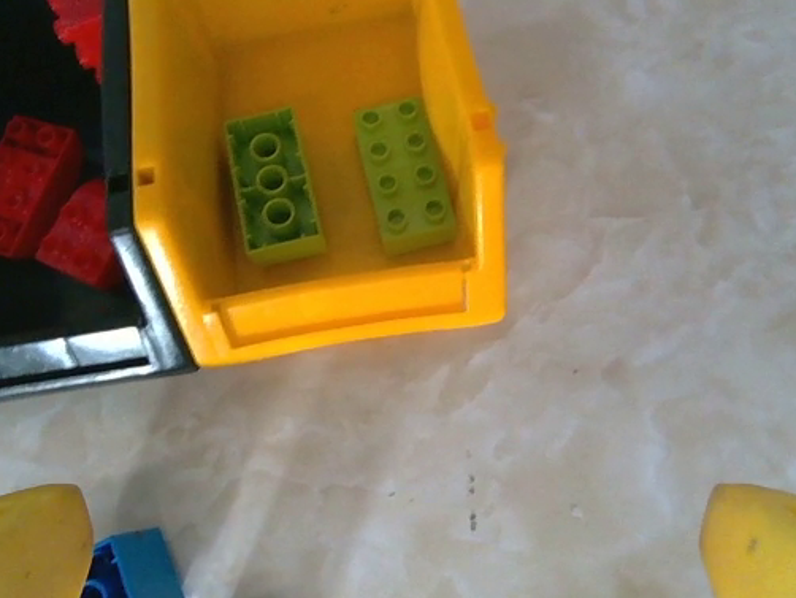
Q: Along the image's horizontal, which way should someone push the red studded plastic brick located at 21,191 to move it toward the lime green lego located at 398,148, left or right? Answer in JSON.
A: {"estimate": "right"}
Q: If the red studded plastic brick located at 21,191 is nudged a bit to the left in the camera view, does the horizontal gap between it and the lime green lego located at 398,148 shrink? Answer in JSON.
A: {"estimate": "no"}
